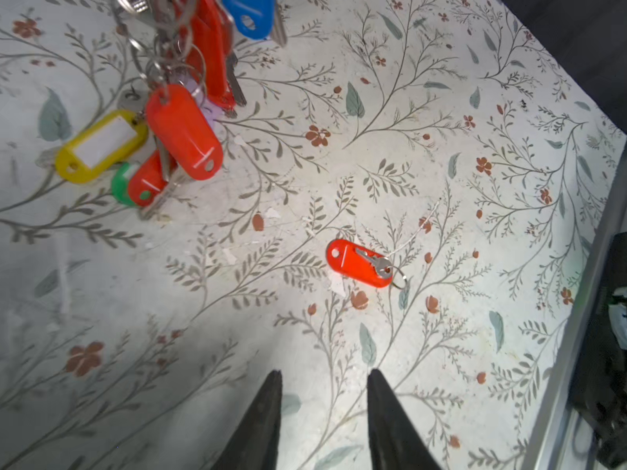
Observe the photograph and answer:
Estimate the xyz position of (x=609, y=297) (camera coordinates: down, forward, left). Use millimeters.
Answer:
(53, 229, -269)

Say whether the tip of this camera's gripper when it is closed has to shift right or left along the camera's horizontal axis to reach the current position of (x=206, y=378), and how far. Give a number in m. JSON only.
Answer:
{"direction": "left", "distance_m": 0.057}

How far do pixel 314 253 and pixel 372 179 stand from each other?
0.243ft

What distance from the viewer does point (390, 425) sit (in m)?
0.07

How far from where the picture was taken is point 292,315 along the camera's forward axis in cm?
15.7

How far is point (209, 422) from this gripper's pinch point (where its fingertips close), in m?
0.07

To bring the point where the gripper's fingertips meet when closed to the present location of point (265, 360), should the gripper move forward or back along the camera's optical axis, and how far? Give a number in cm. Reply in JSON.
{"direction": "forward", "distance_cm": 5.2}

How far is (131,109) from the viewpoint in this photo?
166 millimetres

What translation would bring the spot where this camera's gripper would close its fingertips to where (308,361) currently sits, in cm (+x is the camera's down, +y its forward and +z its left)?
(1.7, 5.8, 0.6)

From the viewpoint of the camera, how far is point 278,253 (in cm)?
16.5

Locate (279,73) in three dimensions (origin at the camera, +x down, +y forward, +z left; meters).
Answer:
(-0.117, 0.206, 0.026)

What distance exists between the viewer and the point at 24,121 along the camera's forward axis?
14.7cm

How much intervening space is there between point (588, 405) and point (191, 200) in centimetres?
31.0

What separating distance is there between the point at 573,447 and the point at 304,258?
235mm

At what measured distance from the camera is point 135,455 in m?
0.12

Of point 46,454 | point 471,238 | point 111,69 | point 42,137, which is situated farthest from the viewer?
point 471,238

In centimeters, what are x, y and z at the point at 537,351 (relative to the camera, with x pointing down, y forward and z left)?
(8.5, 19.9, -17.5)

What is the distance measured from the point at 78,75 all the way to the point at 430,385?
0.923 ft

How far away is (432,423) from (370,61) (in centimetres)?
27.0

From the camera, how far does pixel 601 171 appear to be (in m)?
0.30

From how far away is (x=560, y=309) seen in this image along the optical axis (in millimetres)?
219

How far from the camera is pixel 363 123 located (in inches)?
8.48

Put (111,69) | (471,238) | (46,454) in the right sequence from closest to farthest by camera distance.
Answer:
(46,454) < (111,69) < (471,238)

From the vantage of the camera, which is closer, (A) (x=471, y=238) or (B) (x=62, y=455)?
(B) (x=62, y=455)

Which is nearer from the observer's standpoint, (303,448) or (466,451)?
(303,448)

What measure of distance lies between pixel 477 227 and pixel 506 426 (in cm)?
13.5

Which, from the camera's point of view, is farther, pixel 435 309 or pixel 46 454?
pixel 435 309
